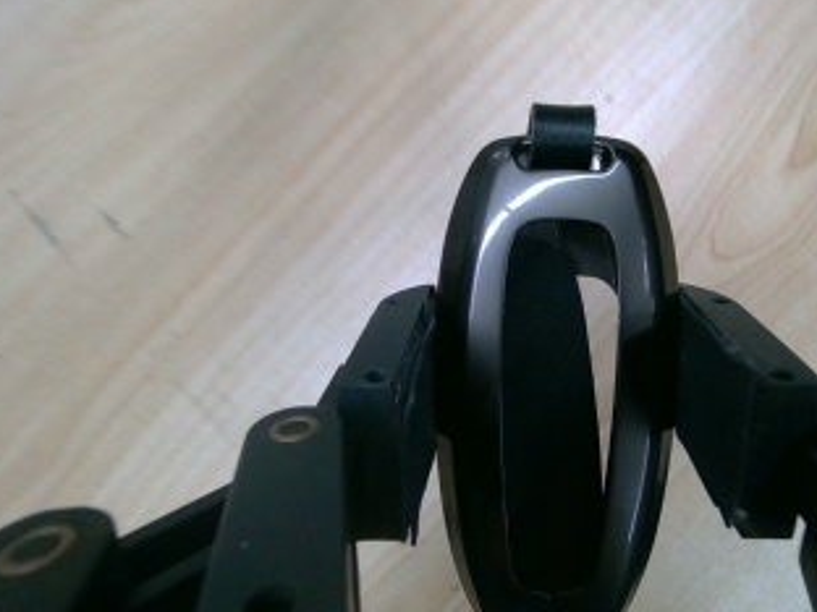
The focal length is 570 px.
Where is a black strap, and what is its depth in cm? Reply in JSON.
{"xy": [561, 124], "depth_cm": 9.4}
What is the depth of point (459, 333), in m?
0.10
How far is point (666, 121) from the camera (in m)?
0.20
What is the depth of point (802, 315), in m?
0.19
